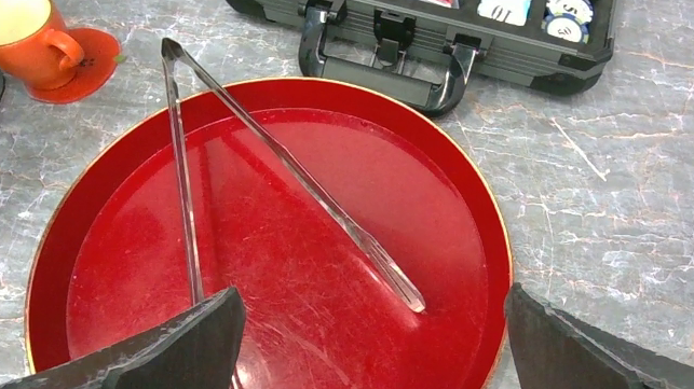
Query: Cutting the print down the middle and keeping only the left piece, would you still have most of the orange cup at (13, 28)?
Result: yes
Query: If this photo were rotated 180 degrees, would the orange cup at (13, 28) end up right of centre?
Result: yes
